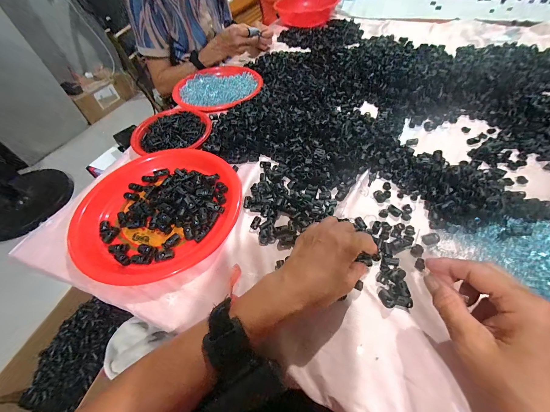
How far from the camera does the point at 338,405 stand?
238 millimetres

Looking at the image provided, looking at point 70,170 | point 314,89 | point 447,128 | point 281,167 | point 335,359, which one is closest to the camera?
point 335,359

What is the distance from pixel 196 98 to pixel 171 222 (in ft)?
1.144

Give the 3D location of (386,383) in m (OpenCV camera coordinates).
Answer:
(0.114, 0.181, 0.244)

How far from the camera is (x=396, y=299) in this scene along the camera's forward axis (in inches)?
11.15

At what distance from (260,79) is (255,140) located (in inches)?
9.93

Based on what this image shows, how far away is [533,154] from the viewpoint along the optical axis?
0.417m

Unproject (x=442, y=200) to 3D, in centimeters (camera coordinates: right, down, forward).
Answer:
(25.3, -0.8, 36.1)

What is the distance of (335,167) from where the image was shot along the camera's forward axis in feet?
1.342

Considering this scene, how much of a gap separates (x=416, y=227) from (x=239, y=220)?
26.5cm

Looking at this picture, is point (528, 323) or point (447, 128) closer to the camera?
point (528, 323)

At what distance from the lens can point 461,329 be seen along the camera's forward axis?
19.6 centimetres

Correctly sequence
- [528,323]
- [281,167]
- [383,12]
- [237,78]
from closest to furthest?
[528,323] < [281,167] < [237,78] < [383,12]

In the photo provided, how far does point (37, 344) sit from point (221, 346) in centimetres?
69.1

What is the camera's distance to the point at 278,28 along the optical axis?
869 millimetres

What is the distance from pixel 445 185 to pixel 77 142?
5.642 ft

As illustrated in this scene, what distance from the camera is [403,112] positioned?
0.504 meters

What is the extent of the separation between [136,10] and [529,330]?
932 millimetres

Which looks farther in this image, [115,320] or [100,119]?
[100,119]

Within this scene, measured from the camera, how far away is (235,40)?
2.157 feet

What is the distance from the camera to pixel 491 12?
809 millimetres

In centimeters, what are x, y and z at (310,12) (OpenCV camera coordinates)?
(12.9, -69.6, 86.2)

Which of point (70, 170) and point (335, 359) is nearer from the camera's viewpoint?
point (335, 359)
